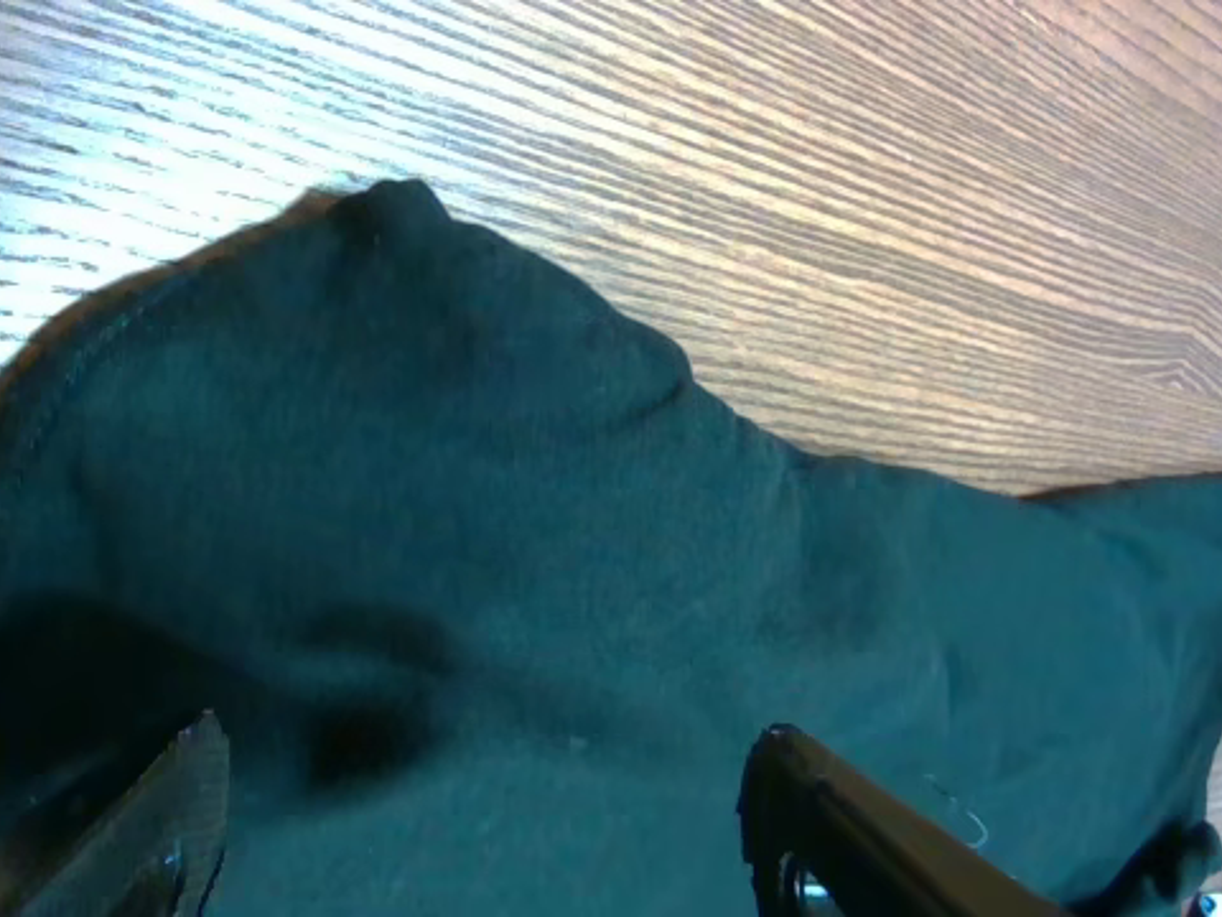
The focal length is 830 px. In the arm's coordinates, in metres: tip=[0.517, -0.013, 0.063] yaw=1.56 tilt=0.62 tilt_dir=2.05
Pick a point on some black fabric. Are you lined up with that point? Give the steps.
Black fabric: pixel (367, 508)
Spot straight below the gripper: (302, 596)
Error right in the image ~ 0.012 m
Error up in the image ~ 0.015 m
Image right, in the arm's axes = (cos(yaw), sin(yaw)) = (cos(1.56), sin(1.56)) = (0.011, 1.000)
Image up, in the arm's axes = (-sin(yaw), cos(yaw)) = (-1.000, 0.011)
Move = error right * image right + error up * image up = 0.012 * (0.011, 1.000) + 0.015 * (-1.000, 0.011) = (-0.015, 0.012) m
Goal = tip + move = (0.517, -0.013) + (-0.015, 0.012) = (0.502, -0.001) m
Length of the move = sqrt((-0.015)**2 + 0.012**2) = 0.019 m
Lined up (within 0.02 m)? 0.019 < 0.02, so yes
